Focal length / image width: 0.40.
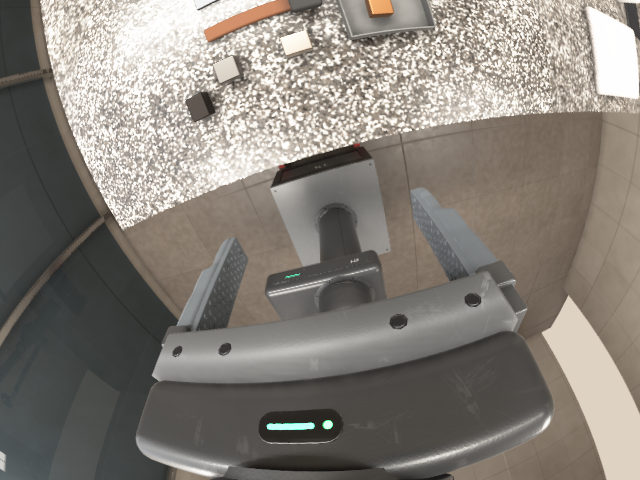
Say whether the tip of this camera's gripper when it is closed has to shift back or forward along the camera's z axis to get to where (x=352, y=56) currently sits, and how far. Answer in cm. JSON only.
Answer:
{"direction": "forward", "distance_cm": 18.9}

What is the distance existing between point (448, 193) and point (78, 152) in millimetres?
2517

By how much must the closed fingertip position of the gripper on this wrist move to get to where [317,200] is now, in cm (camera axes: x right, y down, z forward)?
(-1.3, -16.5, 94.9)

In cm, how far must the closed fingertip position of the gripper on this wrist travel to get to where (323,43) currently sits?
36.1

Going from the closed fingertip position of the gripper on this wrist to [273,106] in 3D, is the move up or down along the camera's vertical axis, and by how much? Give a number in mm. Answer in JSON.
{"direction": "up", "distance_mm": 221}

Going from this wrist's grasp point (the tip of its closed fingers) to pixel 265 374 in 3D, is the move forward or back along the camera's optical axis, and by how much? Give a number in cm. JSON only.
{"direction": "back", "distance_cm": 9.7}

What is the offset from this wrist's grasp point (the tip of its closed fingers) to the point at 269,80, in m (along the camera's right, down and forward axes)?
(-0.087, -0.261, 0.210)

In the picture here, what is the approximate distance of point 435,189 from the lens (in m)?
1.40

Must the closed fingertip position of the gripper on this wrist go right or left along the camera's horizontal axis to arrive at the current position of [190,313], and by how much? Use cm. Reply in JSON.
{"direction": "left", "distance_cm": 6.3}

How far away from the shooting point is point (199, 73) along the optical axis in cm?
34.5

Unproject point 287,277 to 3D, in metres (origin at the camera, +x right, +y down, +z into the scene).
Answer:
(-0.093, 0.107, 0.714)

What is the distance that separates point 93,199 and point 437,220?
202.0 centimetres

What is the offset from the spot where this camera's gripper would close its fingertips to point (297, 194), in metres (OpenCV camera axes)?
(-0.099, -0.189, 0.931)

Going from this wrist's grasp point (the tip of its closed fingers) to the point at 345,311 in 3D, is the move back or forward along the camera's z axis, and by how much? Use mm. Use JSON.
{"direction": "back", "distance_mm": 87}

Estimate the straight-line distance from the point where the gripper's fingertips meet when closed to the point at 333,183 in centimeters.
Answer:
93.7

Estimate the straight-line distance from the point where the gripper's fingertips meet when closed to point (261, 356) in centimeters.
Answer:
10.1

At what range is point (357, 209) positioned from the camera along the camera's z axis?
113.2cm

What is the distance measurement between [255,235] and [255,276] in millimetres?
346

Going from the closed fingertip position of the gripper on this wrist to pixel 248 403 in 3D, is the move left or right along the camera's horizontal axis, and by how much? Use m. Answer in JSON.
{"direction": "left", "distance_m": 0.019}

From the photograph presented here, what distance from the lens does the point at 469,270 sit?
0.263 ft
